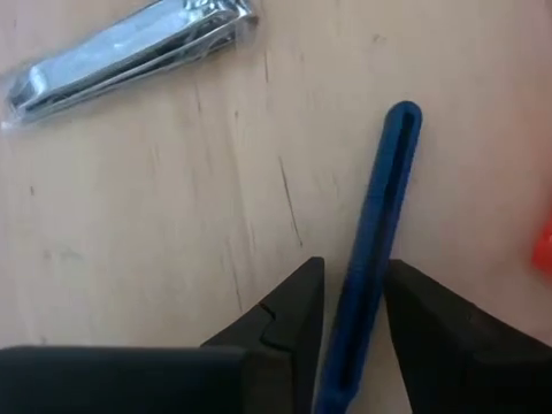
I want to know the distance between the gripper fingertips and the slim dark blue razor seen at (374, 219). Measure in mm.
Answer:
17
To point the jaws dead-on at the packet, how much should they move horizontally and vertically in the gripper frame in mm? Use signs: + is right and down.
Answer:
-66, -61
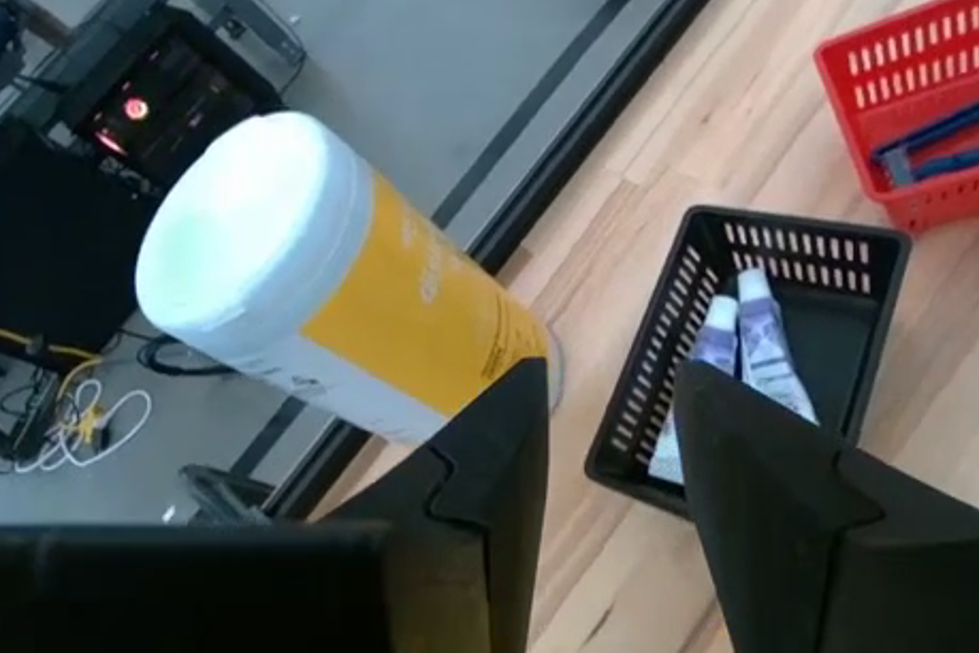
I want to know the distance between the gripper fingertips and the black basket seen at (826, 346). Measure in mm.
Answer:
282
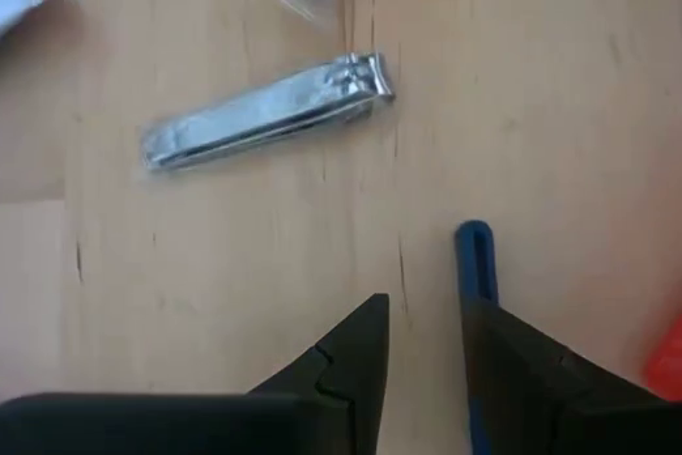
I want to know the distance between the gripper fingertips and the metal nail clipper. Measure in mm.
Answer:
75
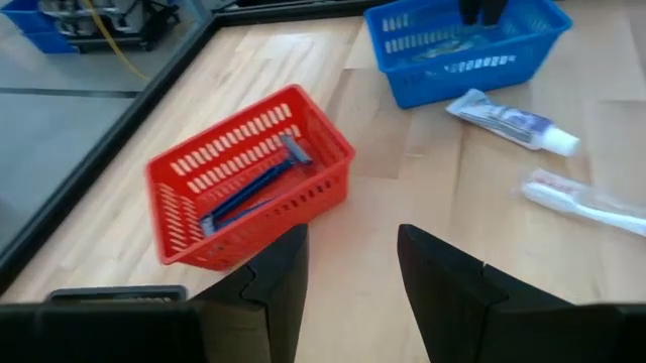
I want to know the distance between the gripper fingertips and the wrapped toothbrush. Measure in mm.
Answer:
200
